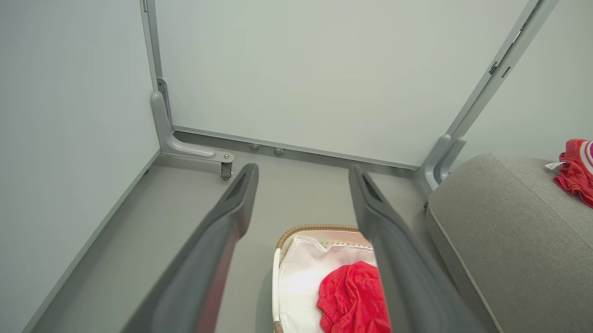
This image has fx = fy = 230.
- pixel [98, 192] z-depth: 16.7 in
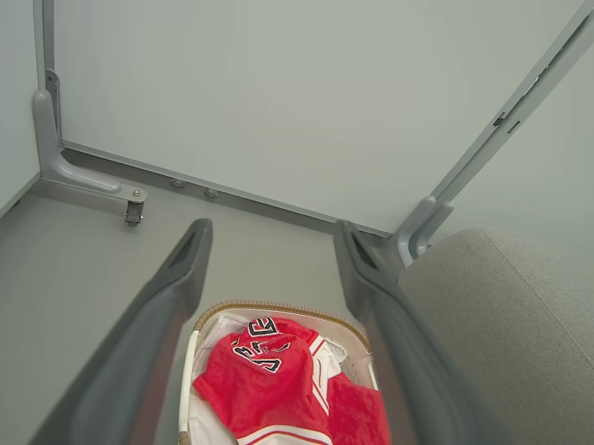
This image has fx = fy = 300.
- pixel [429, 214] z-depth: 36.5 in
